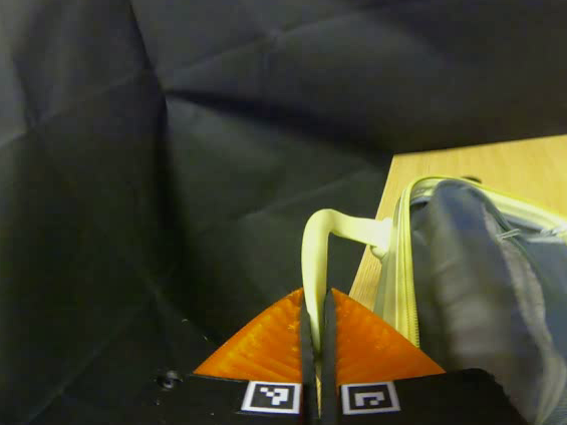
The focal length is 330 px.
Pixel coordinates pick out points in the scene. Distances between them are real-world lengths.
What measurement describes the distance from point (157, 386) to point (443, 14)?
588 mm

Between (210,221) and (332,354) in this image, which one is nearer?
(332,354)

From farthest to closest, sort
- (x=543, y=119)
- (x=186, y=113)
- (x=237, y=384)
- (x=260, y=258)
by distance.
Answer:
(x=260, y=258), (x=186, y=113), (x=543, y=119), (x=237, y=384)

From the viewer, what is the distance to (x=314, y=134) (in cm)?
66.0

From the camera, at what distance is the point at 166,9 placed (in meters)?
0.511

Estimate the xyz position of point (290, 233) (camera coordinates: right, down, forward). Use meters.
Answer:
(0.016, 0.057, 0.779)

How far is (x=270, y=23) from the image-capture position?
1.586ft

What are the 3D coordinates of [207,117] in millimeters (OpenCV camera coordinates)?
(-170, -228, 657)

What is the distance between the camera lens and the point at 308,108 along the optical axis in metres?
0.613

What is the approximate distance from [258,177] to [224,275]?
0.945 feet

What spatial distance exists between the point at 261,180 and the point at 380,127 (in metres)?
0.296

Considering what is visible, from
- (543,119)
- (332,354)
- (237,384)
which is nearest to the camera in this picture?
(237,384)

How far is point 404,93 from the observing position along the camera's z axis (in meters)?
0.527

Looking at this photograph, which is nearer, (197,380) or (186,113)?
(197,380)

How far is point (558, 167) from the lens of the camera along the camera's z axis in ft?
1.386

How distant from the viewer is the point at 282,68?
553mm

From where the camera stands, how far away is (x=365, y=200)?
0.732 m

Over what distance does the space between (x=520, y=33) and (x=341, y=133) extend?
428mm

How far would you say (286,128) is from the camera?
25.99 inches

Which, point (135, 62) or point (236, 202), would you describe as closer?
point (135, 62)

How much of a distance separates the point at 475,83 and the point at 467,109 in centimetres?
6.6

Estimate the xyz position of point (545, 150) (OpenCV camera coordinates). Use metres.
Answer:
(0.520, -0.117, 0.474)

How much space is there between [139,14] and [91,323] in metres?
0.721
